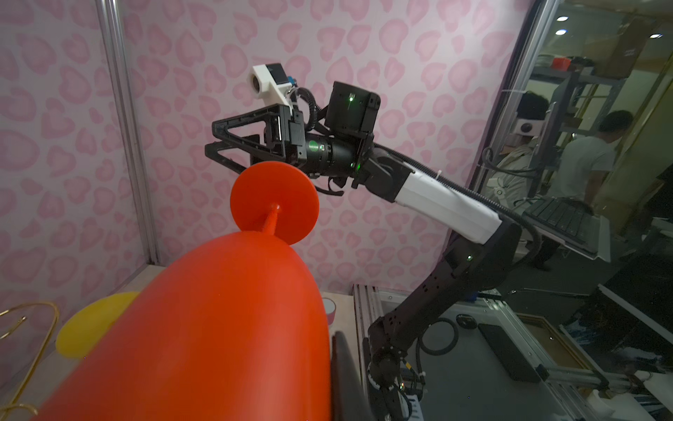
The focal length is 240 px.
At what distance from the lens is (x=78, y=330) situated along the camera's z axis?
0.729 feet

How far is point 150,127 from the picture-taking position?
68.6 cm

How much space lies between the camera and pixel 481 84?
2.027 feet

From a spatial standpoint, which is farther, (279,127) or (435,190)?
(435,190)

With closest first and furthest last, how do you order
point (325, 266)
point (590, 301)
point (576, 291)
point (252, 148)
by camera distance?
1. point (252, 148)
2. point (325, 266)
3. point (590, 301)
4. point (576, 291)

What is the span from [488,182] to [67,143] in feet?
3.50

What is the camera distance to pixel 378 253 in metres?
0.82

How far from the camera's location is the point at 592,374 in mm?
662

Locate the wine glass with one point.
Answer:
(218, 328)

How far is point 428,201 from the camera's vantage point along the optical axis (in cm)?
36.1

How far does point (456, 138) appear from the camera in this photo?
0.67 meters

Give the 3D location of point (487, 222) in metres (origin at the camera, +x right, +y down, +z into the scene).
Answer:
(0.245, 0.017, 0.361)

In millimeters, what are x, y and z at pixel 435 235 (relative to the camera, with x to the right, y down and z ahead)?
(361, 77, 788)

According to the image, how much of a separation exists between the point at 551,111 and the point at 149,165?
106.3 cm

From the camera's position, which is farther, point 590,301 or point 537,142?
point 590,301

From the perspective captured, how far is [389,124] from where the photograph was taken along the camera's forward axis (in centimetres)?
67.1

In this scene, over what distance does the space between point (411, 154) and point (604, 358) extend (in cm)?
150.3

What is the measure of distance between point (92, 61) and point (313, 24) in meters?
0.54
